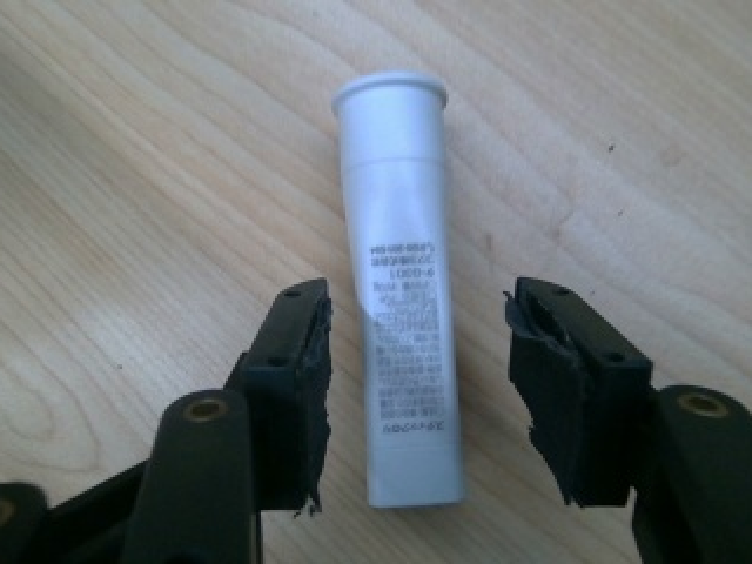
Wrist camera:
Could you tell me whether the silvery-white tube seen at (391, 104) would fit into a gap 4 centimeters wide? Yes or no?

Yes

